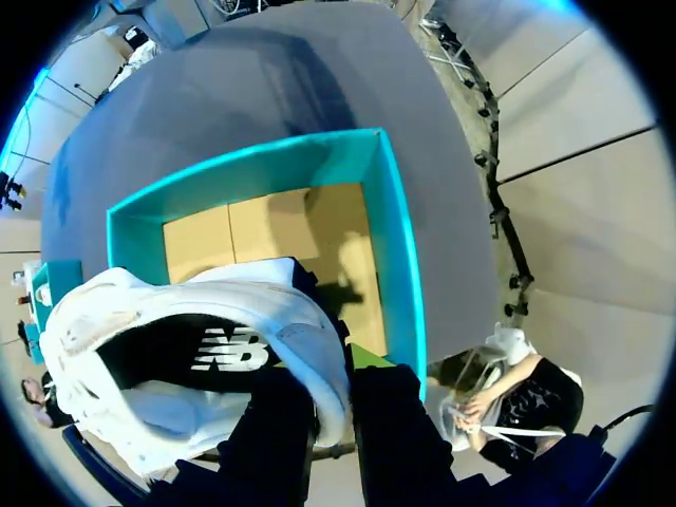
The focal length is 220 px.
what depth is the shoebox at (396, 243) at
Roughly is fine.
22 centimeters
what depth is point (345, 322) at
Roughly is fine.
33 centimeters
what depth is point (204, 150) at
Roughly is fine.
32 centimeters
